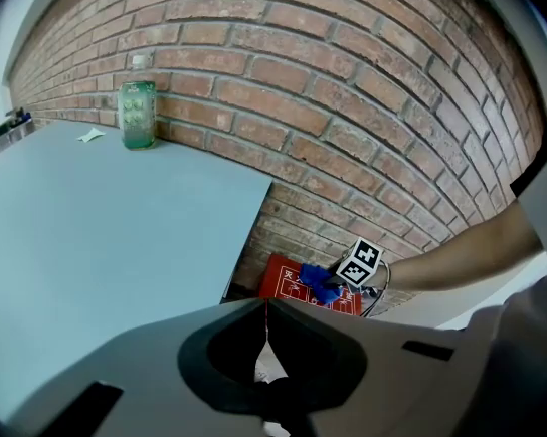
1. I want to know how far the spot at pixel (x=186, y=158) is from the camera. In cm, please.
30.7 centimeters
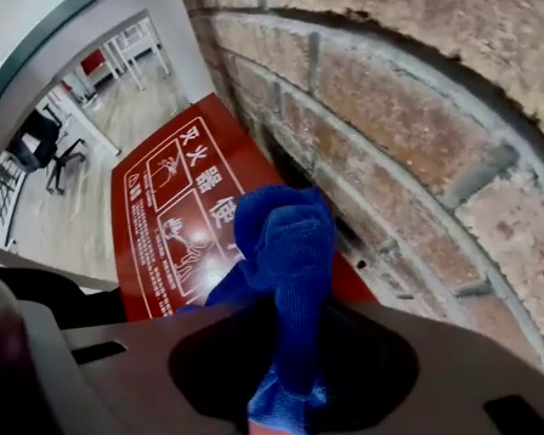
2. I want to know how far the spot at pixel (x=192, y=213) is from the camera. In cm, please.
16.3 centimeters
